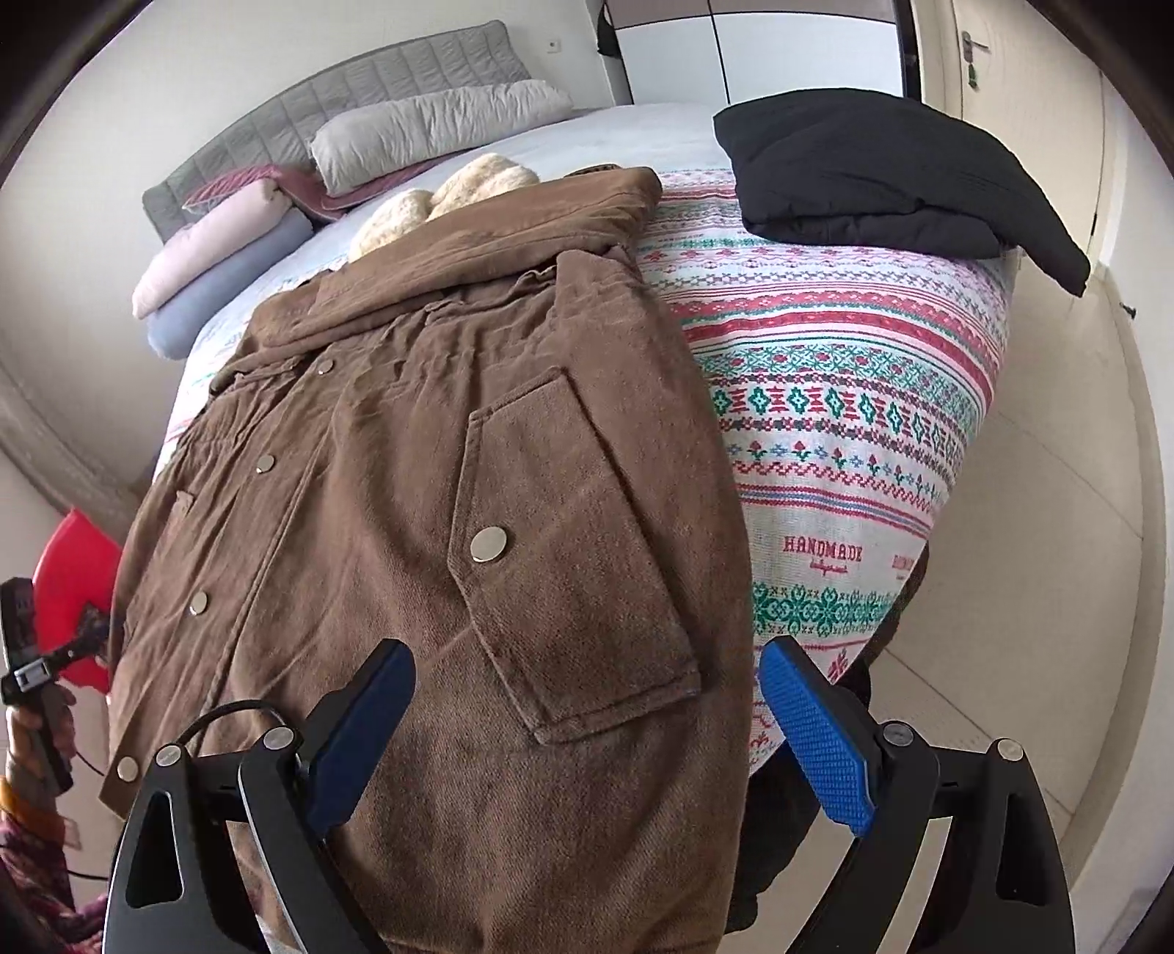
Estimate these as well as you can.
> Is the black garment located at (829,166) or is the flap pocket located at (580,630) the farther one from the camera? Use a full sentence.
Between the black garment located at (829,166) and the flap pocket located at (580,630), the object deeper in the scene is the black garment.
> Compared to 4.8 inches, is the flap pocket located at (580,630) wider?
no
